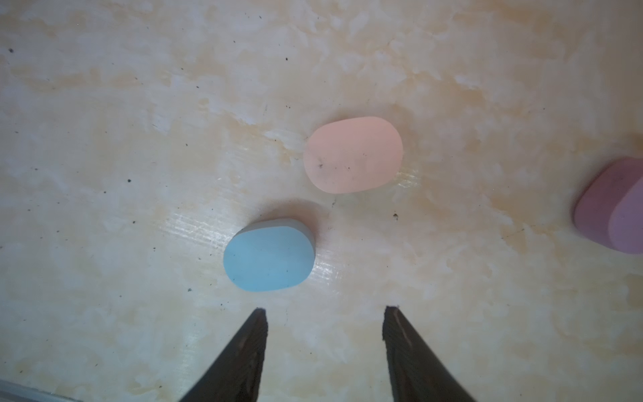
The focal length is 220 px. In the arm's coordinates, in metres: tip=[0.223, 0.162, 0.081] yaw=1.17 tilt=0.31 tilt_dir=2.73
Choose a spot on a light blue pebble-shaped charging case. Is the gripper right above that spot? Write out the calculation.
Light blue pebble-shaped charging case: at (269, 254)
Spot straight below the gripper: (324, 249)
Gap right in the image ~ -0.035 m
Gap up in the image ~ 0.006 m (measured parallel to the ground, though from here the point appears below the landing spot)
Image right, in the arm's axes = (cos(yaw), sin(yaw)) = (cos(1.17), sin(1.17)) = (0.390, 0.921)
Image up, in the arm's axes = (-sin(yaw), cos(yaw)) = (-0.921, 0.390)
Move = gap right * image right + gap up * image up = -0.035 * (0.390, 0.921) + 0.006 * (-0.921, 0.390) = (-0.019, -0.030) m
New position = tip + move = (0.223, 0.162) + (-0.019, -0.030) = (0.204, 0.132) m
Length of the move = sqrt((-0.019)**2 + (-0.030)**2) = 0.036 m
Lined up (within 0.02 m)? 0.036 >= 0.02, so no
